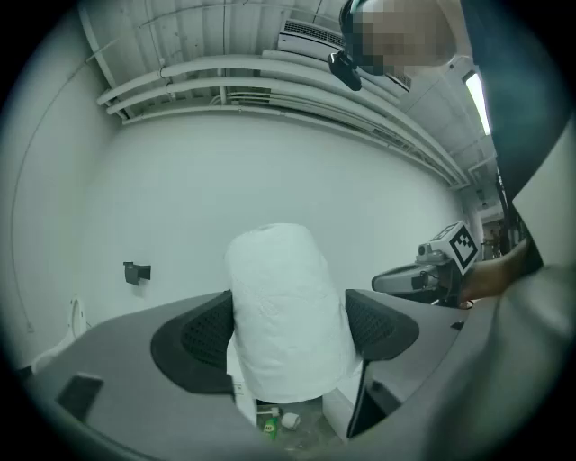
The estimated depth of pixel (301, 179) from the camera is 105 cm.
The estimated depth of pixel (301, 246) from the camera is 9 cm.
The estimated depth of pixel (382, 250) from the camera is 108 cm.
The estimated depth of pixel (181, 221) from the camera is 79 cm.
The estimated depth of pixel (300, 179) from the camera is 105 cm.
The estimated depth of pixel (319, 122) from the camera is 122 cm.
